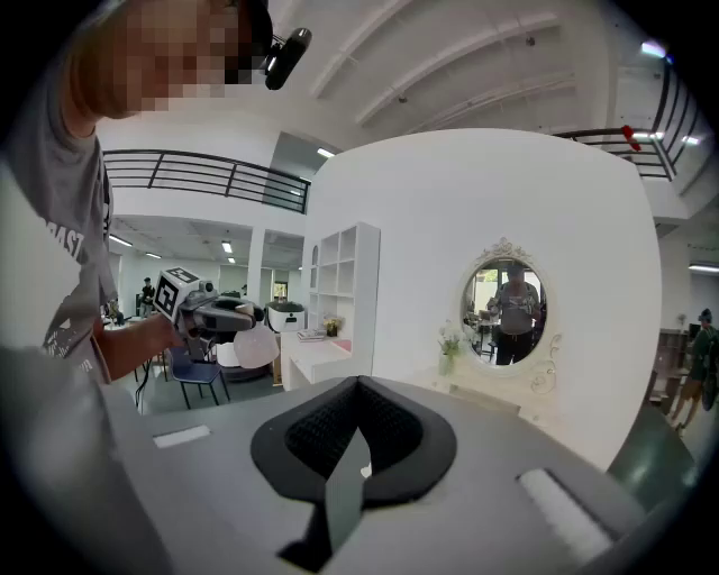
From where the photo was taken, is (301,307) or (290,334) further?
(301,307)

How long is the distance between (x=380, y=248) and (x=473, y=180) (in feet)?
3.119

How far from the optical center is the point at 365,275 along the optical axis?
1492 millimetres

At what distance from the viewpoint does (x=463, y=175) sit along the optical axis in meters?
0.954

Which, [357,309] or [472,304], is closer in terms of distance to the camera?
[472,304]

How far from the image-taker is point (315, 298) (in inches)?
82.08

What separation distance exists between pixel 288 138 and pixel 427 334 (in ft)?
18.492

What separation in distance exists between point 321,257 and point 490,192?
170.2cm

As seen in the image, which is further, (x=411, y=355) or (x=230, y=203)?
(x=230, y=203)

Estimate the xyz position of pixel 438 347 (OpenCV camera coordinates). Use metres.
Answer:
(0.528, 0.402, 1.061)

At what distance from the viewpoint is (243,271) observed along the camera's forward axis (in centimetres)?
598.4

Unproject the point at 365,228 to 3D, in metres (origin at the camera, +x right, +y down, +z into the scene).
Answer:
(0.043, -0.539, 1.478)

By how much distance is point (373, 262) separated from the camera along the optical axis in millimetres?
1544

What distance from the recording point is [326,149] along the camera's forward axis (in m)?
3.866

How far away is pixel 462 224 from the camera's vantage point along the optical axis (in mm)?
975

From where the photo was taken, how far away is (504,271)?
2.513 feet

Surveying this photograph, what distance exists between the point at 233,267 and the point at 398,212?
6898mm

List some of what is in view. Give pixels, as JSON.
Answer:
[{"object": "oval mirror", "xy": [508, 311]}]
